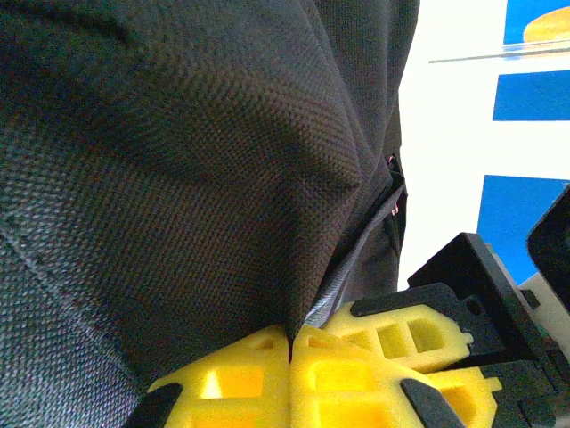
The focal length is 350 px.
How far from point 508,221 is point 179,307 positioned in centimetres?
76.6

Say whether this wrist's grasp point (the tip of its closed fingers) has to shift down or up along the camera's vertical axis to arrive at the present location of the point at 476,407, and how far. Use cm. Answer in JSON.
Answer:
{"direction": "down", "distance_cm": 2.0}

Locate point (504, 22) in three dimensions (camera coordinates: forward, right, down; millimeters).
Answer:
(604, 382, -332)

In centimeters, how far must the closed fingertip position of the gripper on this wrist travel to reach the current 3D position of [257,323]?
1.2

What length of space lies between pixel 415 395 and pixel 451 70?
836 mm

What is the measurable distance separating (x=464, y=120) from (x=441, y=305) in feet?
2.412

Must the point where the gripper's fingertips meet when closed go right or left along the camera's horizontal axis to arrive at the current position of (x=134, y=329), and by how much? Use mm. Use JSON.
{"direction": "left", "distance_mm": 35}

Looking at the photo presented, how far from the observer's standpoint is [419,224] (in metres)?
0.767

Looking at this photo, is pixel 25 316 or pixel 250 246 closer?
pixel 25 316

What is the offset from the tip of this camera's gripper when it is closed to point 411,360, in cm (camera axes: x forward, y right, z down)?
(1.4, 3.8, 1.1)

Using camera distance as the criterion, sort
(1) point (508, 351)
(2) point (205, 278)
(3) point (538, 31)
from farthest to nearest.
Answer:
(3) point (538, 31)
(1) point (508, 351)
(2) point (205, 278)

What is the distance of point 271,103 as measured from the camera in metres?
0.071

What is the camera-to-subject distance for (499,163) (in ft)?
2.306

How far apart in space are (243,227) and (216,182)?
1.4cm

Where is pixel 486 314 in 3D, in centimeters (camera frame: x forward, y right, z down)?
(12.5, 7.2, 3.6)

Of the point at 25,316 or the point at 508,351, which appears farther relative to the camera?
the point at 508,351

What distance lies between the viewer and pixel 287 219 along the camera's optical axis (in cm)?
8.7

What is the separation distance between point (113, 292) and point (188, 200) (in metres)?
0.024

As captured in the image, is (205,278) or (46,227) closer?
(46,227)

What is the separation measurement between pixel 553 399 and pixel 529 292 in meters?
0.047

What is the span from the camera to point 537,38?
639 millimetres

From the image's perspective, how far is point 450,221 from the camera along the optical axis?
73.9 cm

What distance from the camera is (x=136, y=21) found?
2.15 inches

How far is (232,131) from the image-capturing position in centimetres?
7.1

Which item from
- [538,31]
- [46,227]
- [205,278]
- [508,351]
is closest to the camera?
[46,227]

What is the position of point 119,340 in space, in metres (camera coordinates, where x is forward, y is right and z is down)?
(0.074, -0.036, 0.027)

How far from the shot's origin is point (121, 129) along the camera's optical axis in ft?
0.202
